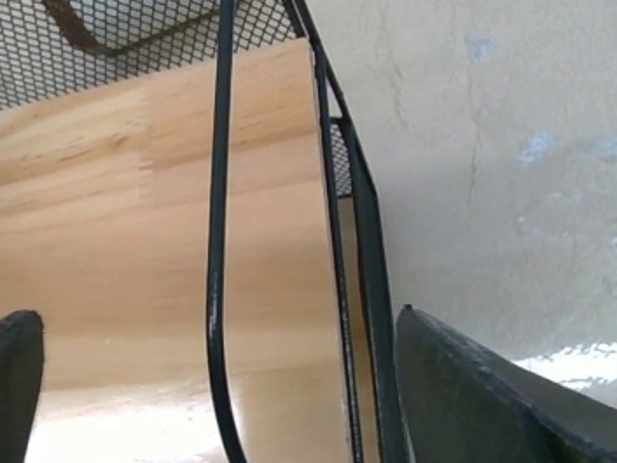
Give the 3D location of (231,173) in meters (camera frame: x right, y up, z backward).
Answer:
(-0.026, 0.019, -0.231)

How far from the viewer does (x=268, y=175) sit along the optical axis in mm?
228

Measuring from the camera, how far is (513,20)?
0.412 meters

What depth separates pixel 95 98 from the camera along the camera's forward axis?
0.255m

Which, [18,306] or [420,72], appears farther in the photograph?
[420,72]

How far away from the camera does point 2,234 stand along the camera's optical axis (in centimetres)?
24.5

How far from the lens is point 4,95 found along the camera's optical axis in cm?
46.6

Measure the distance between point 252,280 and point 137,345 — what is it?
4.4 centimetres

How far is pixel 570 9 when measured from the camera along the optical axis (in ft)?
1.335

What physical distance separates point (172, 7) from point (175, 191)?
8.80 inches

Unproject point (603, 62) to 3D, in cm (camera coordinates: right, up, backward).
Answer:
(15.8, 9.2, -39.3)

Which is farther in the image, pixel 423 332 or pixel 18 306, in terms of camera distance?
pixel 18 306

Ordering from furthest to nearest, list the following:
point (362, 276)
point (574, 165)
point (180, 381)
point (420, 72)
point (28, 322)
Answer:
point (420, 72), point (574, 165), point (362, 276), point (180, 381), point (28, 322)

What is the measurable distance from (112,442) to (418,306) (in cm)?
20.5

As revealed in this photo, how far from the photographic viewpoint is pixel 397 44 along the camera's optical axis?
1.391ft

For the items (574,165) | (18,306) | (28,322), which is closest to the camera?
(28,322)

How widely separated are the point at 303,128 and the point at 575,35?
238mm

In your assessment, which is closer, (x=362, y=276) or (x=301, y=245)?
(x=301, y=245)

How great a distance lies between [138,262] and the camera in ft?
0.751

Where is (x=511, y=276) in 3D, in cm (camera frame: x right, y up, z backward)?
(10.3, -2.4, -36.9)

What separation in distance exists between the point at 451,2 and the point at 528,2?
0.140 ft

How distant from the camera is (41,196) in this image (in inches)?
9.71

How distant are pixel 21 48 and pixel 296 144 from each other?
1.054ft
